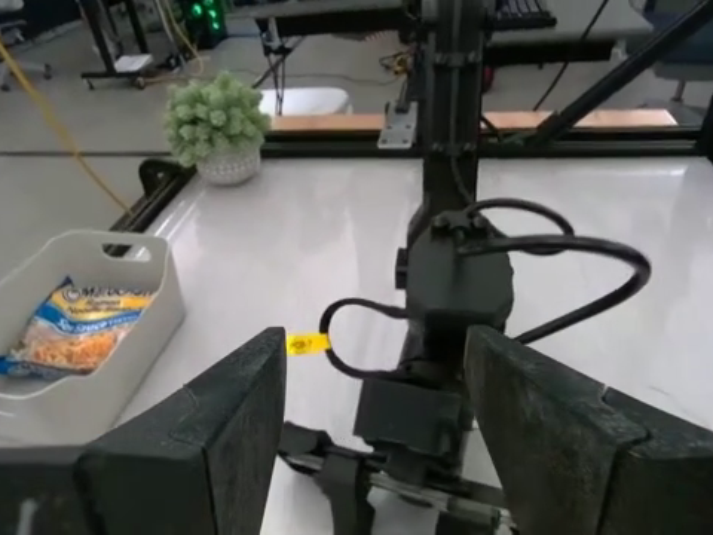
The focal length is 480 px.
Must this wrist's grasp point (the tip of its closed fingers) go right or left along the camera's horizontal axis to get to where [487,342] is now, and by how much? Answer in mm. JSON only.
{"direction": "right", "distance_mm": 21}

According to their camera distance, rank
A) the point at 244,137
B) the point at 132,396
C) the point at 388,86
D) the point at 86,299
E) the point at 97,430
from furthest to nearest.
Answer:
1. the point at 388,86
2. the point at 244,137
3. the point at 86,299
4. the point at 132,396
5. the point at 97,430

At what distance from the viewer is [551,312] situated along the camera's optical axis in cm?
45.1

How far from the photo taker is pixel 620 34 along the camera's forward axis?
92.4 centimetres

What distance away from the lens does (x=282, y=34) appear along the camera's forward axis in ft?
3.45

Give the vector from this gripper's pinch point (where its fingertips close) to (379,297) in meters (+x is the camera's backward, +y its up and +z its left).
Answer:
(-0.375, -0.011, -0.017)

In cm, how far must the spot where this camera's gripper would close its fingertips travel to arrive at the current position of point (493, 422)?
2.9

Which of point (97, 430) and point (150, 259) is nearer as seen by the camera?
point (97, 430)

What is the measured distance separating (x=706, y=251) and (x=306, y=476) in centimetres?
45.2

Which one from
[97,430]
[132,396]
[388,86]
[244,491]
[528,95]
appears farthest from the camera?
[388,86]

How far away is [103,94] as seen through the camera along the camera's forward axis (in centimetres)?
381.6

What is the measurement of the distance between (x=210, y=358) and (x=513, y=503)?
0.39 meters

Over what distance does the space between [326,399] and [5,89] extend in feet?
17.14

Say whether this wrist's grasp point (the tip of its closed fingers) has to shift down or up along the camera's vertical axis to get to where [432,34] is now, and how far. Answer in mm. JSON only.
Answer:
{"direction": "up", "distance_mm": 180}

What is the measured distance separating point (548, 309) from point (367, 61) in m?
3.64

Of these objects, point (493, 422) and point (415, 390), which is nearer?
point (493, 422)

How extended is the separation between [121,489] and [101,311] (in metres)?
0.46

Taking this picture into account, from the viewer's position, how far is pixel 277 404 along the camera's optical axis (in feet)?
0.31

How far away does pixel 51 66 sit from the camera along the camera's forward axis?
4571 millimetres

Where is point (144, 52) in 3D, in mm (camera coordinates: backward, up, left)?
(-4151, 1893, 1867)

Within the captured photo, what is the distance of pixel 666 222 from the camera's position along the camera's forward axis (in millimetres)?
544

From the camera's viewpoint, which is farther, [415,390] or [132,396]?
[132,396]

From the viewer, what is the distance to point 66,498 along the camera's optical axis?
0.03m

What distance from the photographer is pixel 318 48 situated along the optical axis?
160.96 inches

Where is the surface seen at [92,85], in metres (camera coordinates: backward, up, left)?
(-4.012, 1.561, 2.262)

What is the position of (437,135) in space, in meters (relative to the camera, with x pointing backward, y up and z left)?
(-0.339, 0.092, -0.056)

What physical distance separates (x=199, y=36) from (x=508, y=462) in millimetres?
5175
